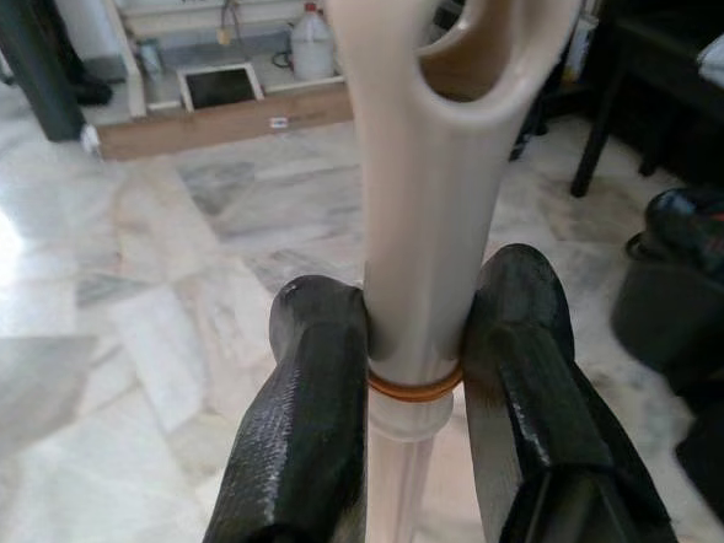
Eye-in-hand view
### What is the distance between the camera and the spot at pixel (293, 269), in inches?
Maybe 45.8 inches.

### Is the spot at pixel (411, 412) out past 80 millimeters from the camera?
Yes

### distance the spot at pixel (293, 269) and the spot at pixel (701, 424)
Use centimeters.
Straight line: 84.5 centimeters.

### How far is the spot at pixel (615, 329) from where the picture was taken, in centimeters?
Close to 101.1 centimeters.

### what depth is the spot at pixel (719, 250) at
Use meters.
Looks like 0.830 meters.

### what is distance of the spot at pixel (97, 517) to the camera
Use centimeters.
The camera is 79.6 centimeters from the spot at pixel (97, 517).

